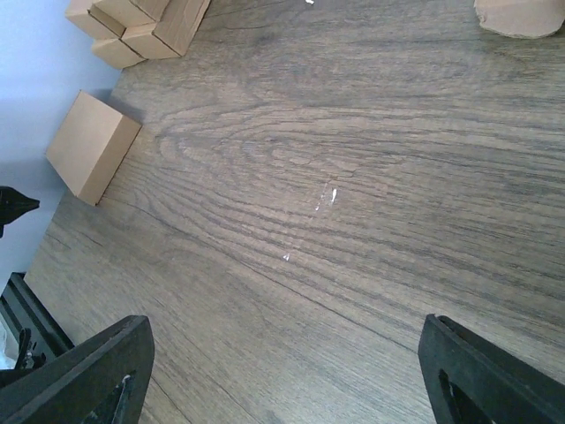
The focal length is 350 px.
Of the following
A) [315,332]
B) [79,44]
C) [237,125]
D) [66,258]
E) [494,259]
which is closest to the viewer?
[494,259]

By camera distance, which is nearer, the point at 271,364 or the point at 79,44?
the point at 271,364

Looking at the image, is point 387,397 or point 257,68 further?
point 257,68

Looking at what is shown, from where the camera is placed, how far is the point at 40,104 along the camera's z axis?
1.896ft

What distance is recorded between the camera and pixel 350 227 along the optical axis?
260mm

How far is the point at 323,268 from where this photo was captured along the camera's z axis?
26.2 centimetres

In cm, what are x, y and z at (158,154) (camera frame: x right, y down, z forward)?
(-15.9, -7.5, 44.7)

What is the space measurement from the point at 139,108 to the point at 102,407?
0.52 m

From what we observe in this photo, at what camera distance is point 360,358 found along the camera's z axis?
226mm

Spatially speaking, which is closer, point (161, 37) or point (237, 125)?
point (237, 125)

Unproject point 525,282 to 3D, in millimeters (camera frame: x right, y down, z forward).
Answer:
(136, 39, 189)

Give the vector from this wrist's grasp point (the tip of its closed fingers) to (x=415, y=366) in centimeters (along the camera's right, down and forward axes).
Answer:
(8.0, 5.9, 11.1)

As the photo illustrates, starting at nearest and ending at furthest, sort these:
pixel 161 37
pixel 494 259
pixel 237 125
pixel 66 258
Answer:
pixel 494 259 → pixel 237 125 → pixel 161 37 → pixel 66 258

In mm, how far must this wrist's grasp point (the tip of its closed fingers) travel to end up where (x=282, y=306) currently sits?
181

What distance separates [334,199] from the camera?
10.87 inches

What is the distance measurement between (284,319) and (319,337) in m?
0.03

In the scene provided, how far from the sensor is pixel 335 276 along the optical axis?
0.26 meters

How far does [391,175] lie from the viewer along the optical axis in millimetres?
254

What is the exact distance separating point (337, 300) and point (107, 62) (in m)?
0.58

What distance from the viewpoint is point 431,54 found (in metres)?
0.27

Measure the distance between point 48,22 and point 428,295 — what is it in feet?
2.27

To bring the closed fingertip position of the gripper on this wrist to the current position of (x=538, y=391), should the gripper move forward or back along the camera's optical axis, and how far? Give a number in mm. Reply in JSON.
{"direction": "back", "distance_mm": 38}

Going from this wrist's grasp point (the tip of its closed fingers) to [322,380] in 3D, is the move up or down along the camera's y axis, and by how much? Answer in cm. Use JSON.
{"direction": "down", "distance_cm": 8.1}

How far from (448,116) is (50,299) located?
55.0cm

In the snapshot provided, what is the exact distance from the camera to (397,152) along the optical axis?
0.26m

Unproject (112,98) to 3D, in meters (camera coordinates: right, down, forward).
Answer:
(-0.290, -0.196, 0.589)

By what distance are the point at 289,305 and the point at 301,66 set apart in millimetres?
232
